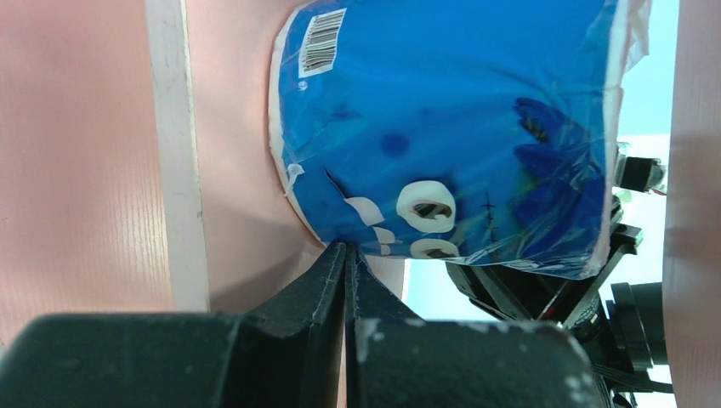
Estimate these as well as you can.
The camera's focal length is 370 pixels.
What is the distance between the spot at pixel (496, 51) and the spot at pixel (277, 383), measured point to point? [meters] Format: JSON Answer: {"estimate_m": 0.089}
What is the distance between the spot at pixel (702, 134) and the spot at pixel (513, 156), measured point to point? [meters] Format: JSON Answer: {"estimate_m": 0.133}
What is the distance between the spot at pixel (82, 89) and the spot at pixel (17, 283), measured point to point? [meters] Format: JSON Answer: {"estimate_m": 0.119}
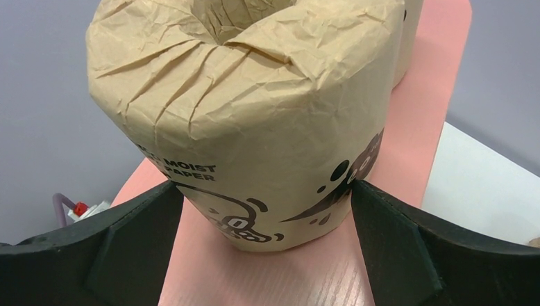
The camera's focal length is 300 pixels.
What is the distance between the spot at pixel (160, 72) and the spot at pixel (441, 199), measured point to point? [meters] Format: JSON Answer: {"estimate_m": 0.551}
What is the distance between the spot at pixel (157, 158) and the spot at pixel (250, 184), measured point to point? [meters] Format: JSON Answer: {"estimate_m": 0.030}
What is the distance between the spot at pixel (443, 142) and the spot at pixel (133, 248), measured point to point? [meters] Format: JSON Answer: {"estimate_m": 0.609}
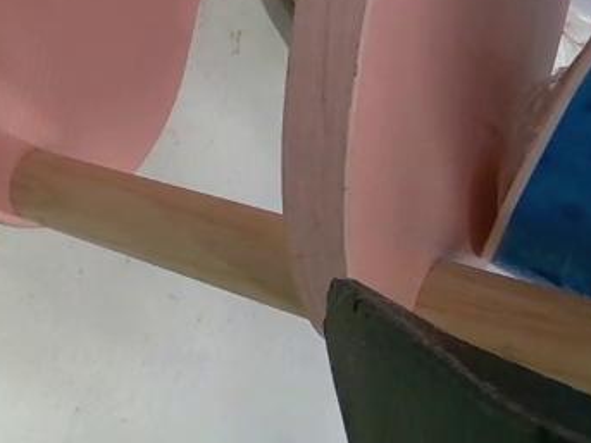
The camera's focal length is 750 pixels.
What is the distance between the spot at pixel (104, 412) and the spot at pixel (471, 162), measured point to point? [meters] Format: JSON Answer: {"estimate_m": 0.293}
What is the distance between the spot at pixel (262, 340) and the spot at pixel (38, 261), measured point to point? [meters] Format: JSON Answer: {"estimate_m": 0.284}
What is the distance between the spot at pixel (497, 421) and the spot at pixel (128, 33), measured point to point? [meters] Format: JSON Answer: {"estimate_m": 0.284}
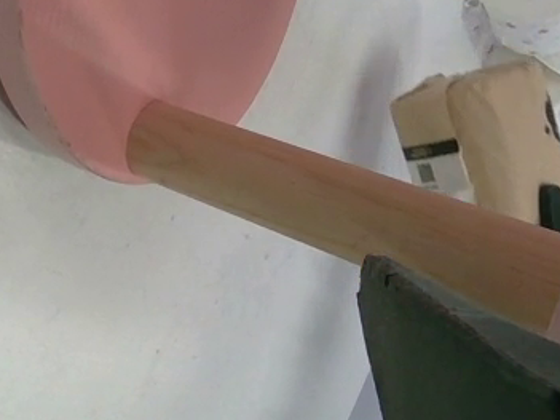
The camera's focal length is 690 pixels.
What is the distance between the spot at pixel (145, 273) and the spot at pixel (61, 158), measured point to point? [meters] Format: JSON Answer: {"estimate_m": 0.124}
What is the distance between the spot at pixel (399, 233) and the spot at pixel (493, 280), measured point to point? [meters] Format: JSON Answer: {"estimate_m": 0.029}
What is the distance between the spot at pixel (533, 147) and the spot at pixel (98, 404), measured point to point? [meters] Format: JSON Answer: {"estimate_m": 0.335}
